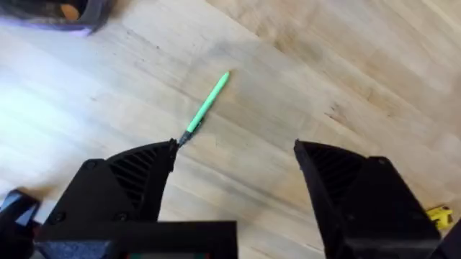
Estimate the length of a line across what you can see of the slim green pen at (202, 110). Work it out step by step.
Physical span: about 14.3 cm
Edges: (180, 145), (228, 71)
Span in pixels = sqrt((228 - 180)^2 + (145 - 71)^2) = 88 px
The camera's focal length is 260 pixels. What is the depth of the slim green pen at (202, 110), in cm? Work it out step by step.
Distance from the camera = focal length * physical span / span in pixels = 260 * 14.3 / 88 = 42.2 cm
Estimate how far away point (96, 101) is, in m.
0.410
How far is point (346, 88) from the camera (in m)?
0.446
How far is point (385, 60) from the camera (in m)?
0.439
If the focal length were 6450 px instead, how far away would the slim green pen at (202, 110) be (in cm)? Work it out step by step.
Distance from the camera = focal length * physical span / span in pixels = 6450 * 14.3 / 88 = 1048.1 cm
